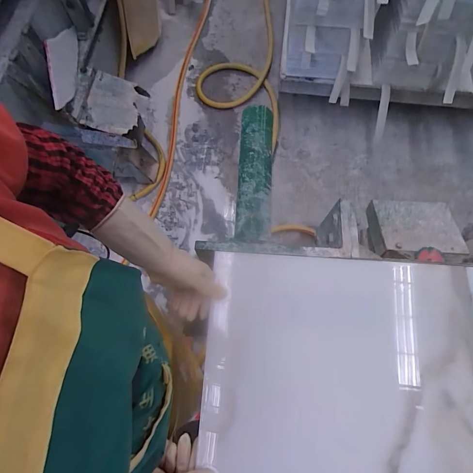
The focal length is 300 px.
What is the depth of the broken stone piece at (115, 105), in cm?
116.4
